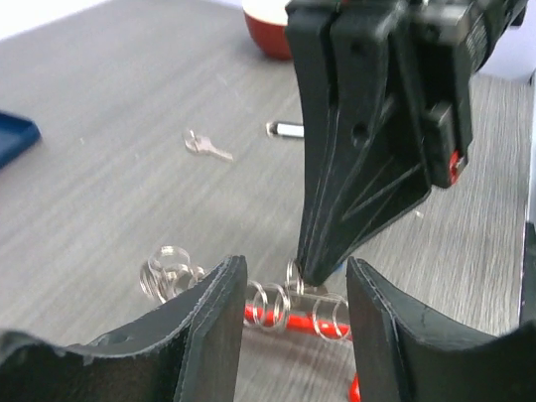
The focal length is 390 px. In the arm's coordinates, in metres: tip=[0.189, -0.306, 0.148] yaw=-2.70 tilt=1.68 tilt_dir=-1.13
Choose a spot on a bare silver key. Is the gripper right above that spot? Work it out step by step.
Bare silver key: pixel (207, 148)
Where the gripper would land: (288, 398)
Offset right in the image ≈ -0.087 m
Offset up in the image ≈ 0.244 m
Image right, in the arm's axes = (cos(yaw), sin(yaw)) = (cos(-2.70), sin(-2.70)) = (-0.904, -0.427)
Image up, in the arm's axes = (-sin(yaw), cos(yaw)) = (0.427, -0.904)
Move = offset right · image right + offset up · image up = -0.087 · (-0.904, -0.427) + 0.244 · (0.427, -0.904) = (0.183, -0.183) m
Target = tip + move = (0.189, -0.306) + (0.183, -0.183) = (0.372, -0.489) m
Length of the move = √(0.183² + (-0.183)²) = 0.259 m
Lined up (within 0.02 m)? 0.259 ≥ 0.02, so no
